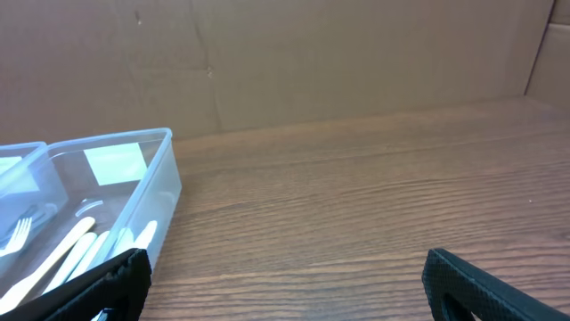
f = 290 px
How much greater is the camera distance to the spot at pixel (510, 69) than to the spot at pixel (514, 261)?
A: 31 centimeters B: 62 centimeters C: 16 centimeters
A
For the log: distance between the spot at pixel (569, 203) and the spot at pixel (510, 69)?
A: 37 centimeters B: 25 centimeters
A
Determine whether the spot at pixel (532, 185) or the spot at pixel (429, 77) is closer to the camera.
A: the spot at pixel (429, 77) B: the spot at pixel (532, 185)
B
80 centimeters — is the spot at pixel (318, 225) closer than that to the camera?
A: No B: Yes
B
